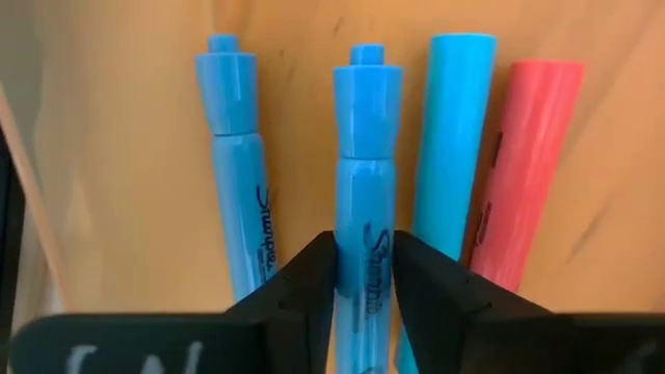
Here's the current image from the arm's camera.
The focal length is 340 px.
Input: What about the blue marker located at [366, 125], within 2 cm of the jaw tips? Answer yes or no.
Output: no
